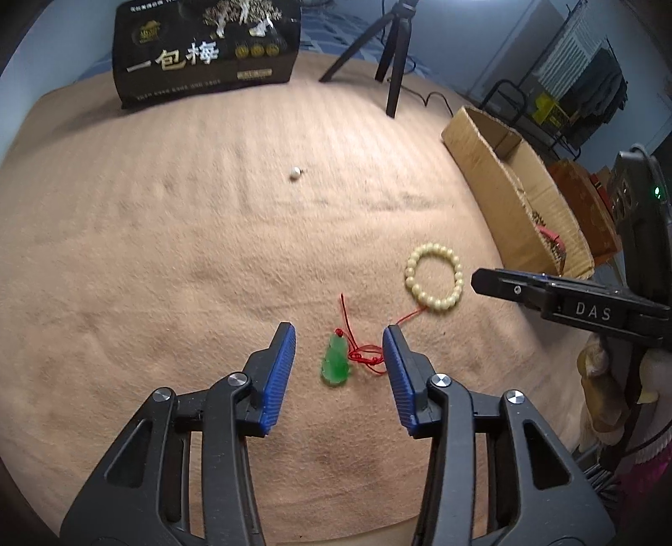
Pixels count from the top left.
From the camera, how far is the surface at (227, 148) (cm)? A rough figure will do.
approximately 21 centimeters
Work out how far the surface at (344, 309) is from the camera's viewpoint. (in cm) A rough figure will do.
approximately 17 centimeters
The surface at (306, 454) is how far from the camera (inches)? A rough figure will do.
approximately 5 inches
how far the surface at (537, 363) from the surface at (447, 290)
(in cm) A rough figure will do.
approximately 15 centimeters
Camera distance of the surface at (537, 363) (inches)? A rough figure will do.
approximately 8 inches
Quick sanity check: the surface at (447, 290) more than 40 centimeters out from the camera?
no
